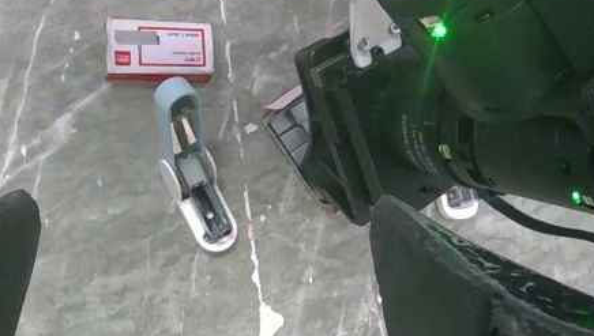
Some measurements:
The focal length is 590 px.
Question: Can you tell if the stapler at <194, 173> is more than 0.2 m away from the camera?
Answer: Yes

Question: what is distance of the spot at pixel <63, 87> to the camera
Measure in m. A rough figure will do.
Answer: 0.35 m

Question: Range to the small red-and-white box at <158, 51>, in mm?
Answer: 364 mm

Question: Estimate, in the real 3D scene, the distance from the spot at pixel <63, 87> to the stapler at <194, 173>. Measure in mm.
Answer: 99 mm

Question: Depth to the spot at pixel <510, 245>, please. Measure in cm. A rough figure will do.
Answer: 45 cm

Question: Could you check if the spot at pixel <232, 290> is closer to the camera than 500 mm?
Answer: Yes

